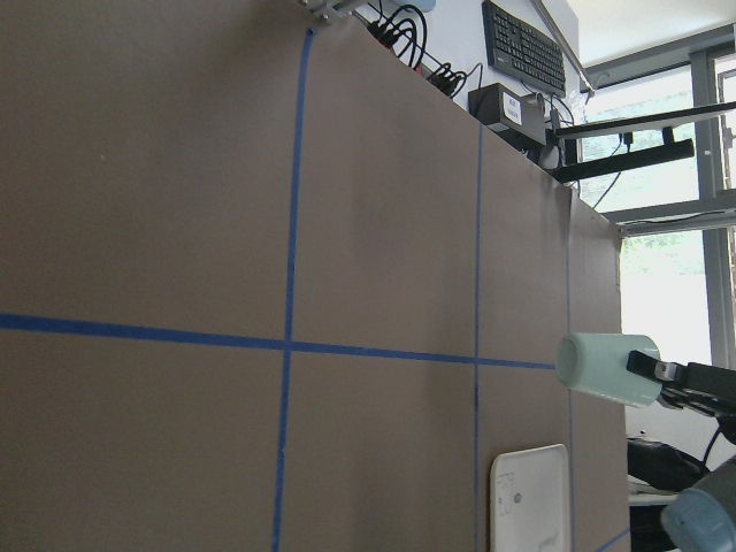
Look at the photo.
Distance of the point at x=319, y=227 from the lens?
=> The distance from the camera to the point at x=319, y=227 is 59.4 centimetres.
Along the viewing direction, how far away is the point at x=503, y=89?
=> The point at x=503, y=89 is at a depth of 108.7 centimetres.
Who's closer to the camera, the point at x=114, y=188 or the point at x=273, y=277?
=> Of the two, the point at x=114, y=188 and the point at x=273, y=277, the one nearest the camera is the point at x=114, y=188.
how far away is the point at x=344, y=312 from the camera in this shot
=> From the look of it, the point at x=344, y=312 is 61.9 centimetres from the camera.
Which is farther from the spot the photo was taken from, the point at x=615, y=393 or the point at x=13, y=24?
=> Of the point at x=615, y=393 and the point at x=13, y=24, the camera is farther from the point at x=615, y=393.
